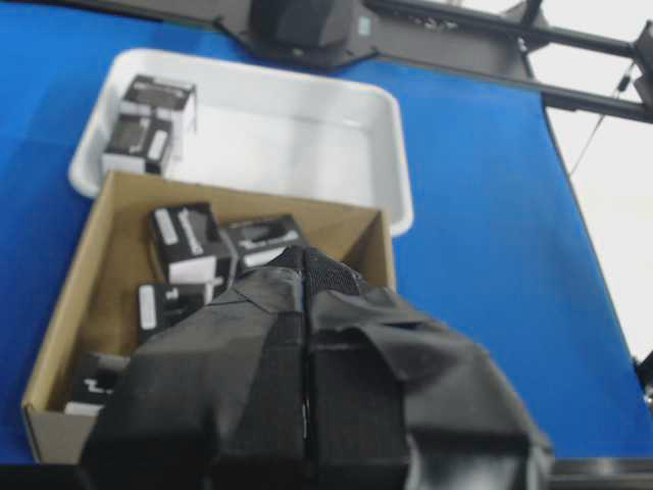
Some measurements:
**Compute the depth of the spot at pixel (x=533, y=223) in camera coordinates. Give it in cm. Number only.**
62.8

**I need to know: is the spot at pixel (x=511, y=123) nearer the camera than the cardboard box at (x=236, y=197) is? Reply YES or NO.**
NO

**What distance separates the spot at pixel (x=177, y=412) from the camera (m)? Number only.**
0.073

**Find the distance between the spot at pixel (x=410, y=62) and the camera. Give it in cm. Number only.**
78.6

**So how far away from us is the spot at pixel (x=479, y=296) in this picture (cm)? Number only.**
54.8

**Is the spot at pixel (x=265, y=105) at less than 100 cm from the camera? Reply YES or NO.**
YES

